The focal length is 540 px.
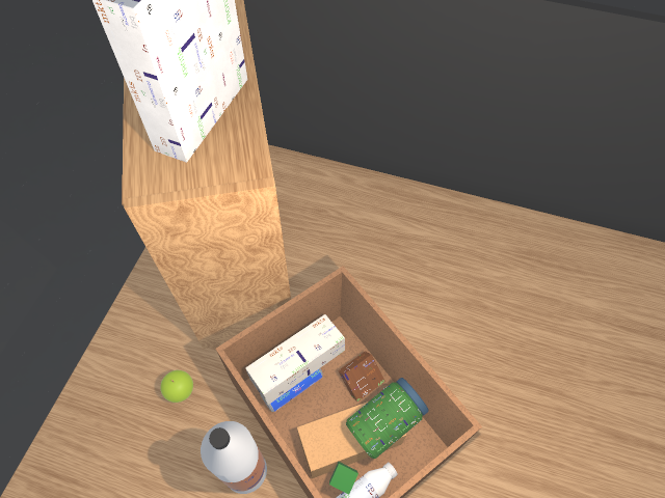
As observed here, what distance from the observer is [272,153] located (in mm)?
1546

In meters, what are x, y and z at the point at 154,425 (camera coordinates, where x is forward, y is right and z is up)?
(1.151, -0.380, -0.377)

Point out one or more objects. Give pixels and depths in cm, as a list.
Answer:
- bottle (372,483): 104.5 cm
- box (296,359): 110.3 cm
- jar (387,417): 96.3 cm

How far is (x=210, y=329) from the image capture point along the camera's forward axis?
1.16 m

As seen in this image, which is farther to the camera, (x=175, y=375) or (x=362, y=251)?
(x=362, y=251)

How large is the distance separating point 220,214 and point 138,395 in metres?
0.58

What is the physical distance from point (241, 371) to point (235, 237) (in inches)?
15.34

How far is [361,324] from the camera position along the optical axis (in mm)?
1177

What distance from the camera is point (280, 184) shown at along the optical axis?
1.49 meters

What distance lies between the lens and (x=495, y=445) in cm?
113.4

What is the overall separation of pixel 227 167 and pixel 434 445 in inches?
28.61

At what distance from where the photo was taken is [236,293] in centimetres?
104.2

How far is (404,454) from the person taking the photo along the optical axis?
1.12 metres

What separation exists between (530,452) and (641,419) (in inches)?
10.30

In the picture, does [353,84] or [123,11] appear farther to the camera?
[353,84]

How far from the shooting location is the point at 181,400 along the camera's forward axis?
114.9 cm

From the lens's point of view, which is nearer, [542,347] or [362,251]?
[542,347]

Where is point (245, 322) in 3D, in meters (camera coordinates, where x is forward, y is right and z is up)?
(1.162, -0.187, -0.157)
